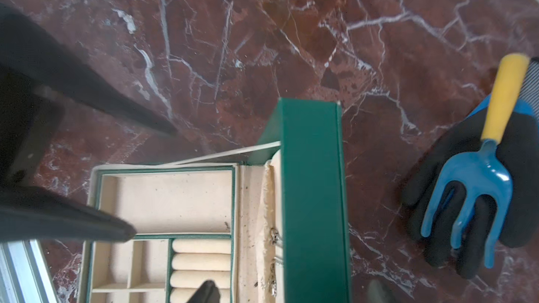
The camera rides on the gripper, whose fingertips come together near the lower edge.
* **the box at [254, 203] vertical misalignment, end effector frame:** Down 2.9 inches
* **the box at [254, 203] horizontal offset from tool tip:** Left 1.6 inches
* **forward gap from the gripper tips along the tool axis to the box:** 5.6 inches
